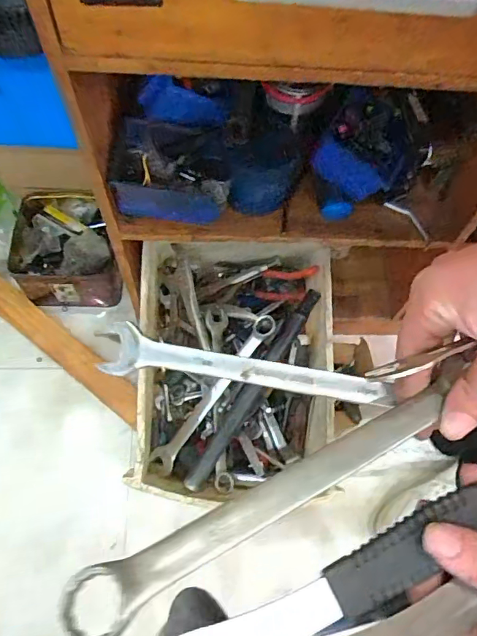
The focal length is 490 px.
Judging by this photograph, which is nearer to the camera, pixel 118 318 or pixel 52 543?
pixel 52 543

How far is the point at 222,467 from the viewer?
73.8 cm

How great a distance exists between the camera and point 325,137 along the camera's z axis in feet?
2.101

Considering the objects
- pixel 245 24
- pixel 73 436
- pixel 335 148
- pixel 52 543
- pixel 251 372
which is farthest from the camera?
pixel 73 436

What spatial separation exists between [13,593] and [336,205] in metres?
0.778

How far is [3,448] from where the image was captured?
0.897 metres

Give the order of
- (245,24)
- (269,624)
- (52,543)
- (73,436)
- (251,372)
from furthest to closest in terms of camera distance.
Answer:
(73,436) → (52,543) → (245,24) → (251,372) → (269,624)

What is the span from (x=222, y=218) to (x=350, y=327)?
1.289 feet

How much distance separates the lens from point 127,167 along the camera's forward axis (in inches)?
25.42

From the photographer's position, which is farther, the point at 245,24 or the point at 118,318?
the point at 118,318

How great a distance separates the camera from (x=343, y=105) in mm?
630

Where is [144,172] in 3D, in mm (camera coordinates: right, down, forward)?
(-121, -189, 638)

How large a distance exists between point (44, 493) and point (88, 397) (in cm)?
17.9

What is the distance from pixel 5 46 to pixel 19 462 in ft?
2.180

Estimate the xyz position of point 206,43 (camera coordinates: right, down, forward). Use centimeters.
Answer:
(-2.7, -23.1, 41.5)

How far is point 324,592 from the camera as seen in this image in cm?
23.5

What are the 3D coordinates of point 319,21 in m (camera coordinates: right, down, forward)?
(0.066, -0.243, 0.403)

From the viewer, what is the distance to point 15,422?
910 millimetres

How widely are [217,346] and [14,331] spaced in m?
0.434

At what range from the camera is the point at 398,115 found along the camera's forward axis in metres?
0.629

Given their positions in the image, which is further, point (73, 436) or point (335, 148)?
point (73, 436)

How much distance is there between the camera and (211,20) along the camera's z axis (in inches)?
15.69

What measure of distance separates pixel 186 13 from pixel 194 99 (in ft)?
0.739
